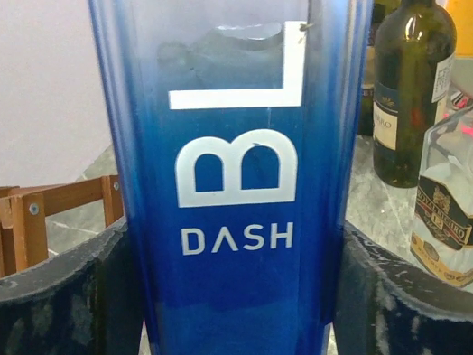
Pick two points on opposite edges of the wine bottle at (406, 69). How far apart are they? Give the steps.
Real size ≈ 7.3 cm
Edges: (374, 66), (450, 74)
Size in pixels = √((450 - 374)² + (74 - 66)²) = 76 px
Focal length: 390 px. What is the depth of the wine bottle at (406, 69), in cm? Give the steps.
Distance from the camera = focal length · real size / size in pixels = 390 · 7.3 / 76 = 37.5 cm
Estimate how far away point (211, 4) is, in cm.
8.0
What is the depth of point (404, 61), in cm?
36.7
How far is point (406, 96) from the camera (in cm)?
39.3
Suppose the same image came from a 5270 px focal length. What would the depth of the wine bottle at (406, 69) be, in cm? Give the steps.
Distance from the camera = focal length · real size / size in pixels = 5270 · 7.3 / 76 = 506.2 cm
